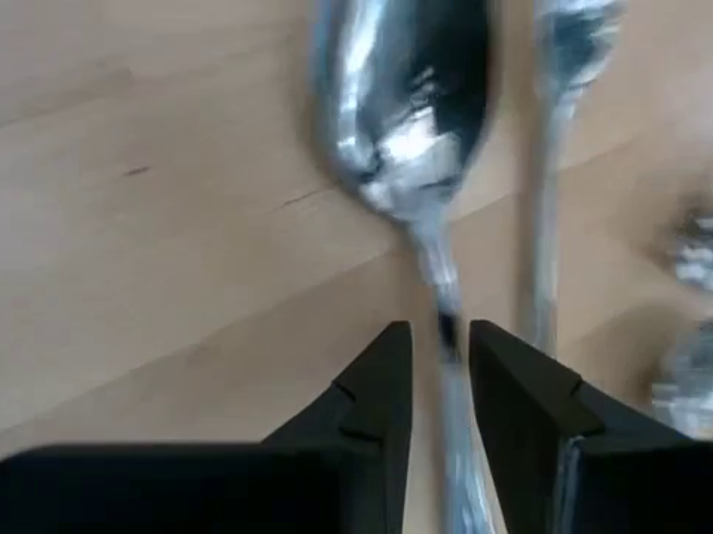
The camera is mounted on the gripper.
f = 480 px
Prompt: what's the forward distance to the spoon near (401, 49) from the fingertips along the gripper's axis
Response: 0.007 m

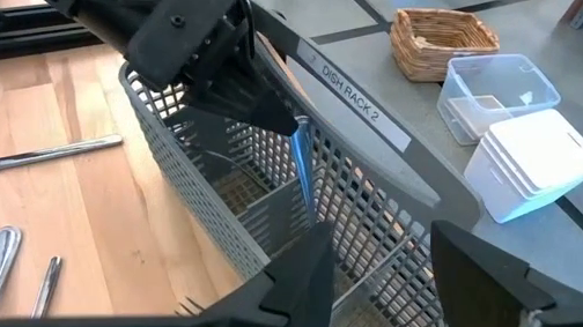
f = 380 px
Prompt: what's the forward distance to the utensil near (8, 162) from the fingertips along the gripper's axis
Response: 0.262 m

